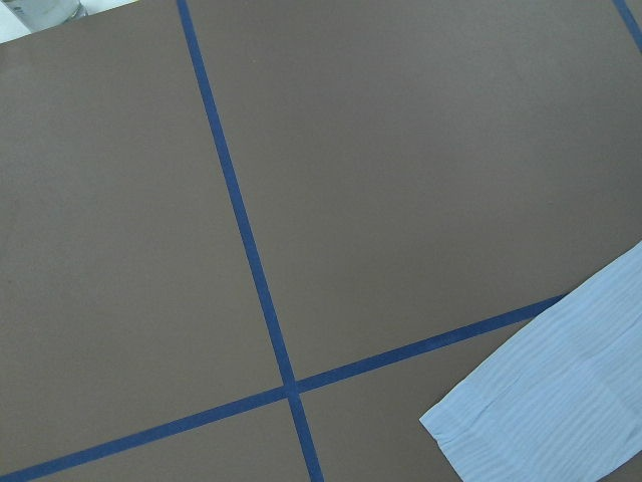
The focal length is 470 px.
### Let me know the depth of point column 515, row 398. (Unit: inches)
Roughly 14.4 in from the viewpoint.

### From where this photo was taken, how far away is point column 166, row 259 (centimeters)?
40.4 cm or so.

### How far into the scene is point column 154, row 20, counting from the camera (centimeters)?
Somewhere near 45.6 cm.

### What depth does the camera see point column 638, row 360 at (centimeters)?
It's 36.9 cm away.

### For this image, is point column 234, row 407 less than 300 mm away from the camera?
No

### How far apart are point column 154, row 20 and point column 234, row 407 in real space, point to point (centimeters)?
Somewhere around 37.1 cm.

